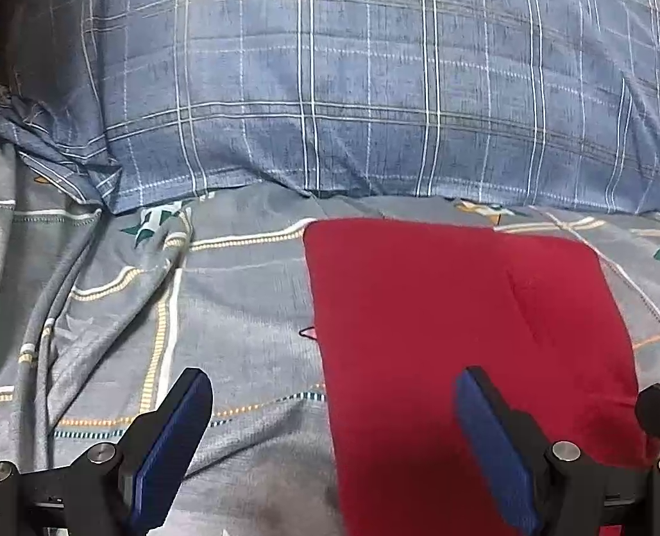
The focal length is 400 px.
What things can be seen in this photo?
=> Plaid pillow, patterned sheet, red cloth, gripper fingers
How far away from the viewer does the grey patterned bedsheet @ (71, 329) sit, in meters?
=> 0.275 m
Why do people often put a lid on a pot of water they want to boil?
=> The lid keeps heat in, so the water boils sooner.
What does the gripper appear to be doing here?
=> Handling or folding cloth
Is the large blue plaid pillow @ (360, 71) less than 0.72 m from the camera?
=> yes
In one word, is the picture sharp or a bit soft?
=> Soft
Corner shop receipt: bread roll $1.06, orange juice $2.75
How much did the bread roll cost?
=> $1.06
